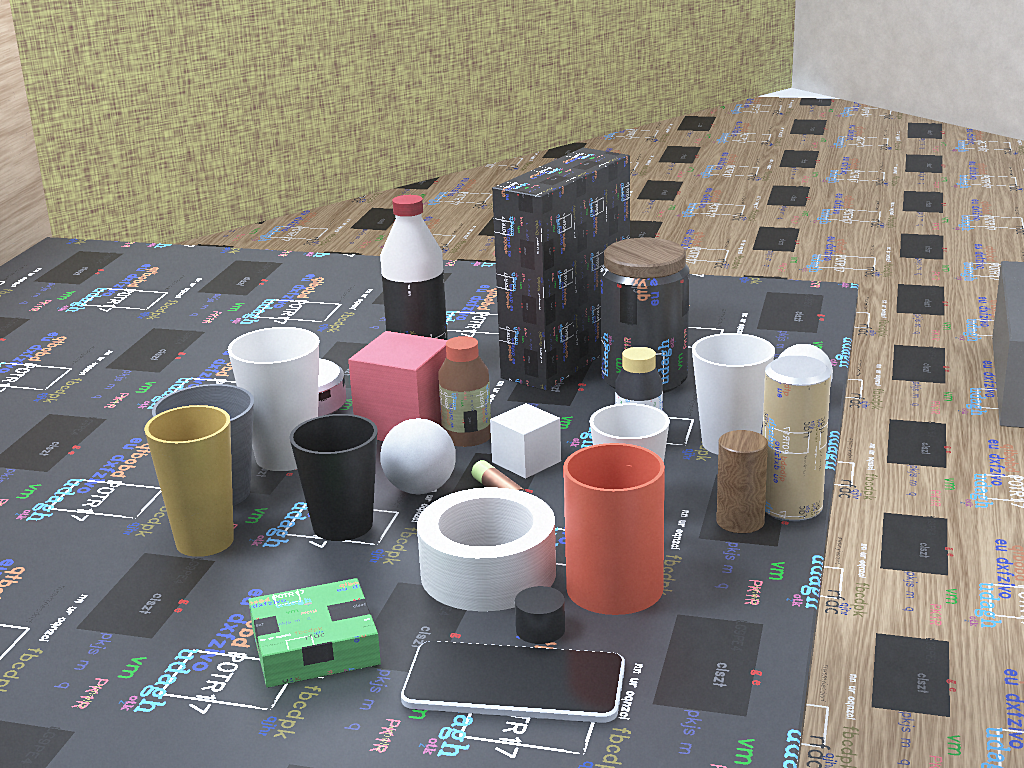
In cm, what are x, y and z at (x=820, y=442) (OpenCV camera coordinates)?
(25.4, 4.8, 119.4)

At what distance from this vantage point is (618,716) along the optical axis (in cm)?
99.9

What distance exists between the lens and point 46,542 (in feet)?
4.065

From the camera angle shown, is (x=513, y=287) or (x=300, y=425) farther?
(x=513, y=287)

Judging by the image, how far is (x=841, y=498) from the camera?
2.794 meters

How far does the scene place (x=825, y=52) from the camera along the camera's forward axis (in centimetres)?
550.7

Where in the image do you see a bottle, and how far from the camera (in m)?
[465,393], 1.346 m

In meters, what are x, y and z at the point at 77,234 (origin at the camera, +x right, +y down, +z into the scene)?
(-1.227, -0.422, 4.097)

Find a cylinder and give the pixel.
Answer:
(741, 481)

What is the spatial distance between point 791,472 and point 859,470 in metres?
1.757

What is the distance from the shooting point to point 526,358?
147.3cm

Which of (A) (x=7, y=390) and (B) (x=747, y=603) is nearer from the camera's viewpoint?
(B) (x=747, y=603)

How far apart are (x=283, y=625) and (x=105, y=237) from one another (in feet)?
10.822

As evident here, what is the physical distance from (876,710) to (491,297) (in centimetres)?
97.2

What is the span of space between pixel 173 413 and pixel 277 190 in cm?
332.2

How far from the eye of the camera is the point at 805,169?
185.78 inches

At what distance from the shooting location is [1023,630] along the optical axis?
2.383m

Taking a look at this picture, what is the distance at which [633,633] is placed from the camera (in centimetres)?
108.7

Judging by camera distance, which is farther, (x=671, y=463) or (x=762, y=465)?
(x=671, y=463)
